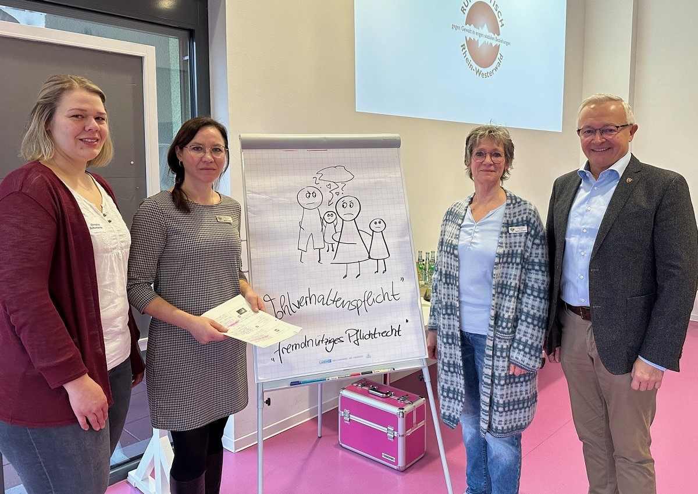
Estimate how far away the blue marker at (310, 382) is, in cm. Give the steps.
Opposite edges: (289, 384), (326, 380)
Actual size across the view: about 13.0 cm
Size in the image = sqrt((326 - 289)^2 + (384 - 380)^2) = 37 px
Focal length: about 520 px
Depth = focal length * actual size / size in the image = 520 * 13.0 / 37 = 182.7 cm
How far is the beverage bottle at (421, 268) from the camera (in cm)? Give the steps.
Opposite edges: (419, 250), (423, 282)
Actual size across the view: about 20.5 cm
Size in the image = sqrt((423 - 419)^2 + (282 - 250)^2) = 32 px
Depth = focal length * actual size / size in the image = 520 * 20.5 / 32 = 333.1 cm
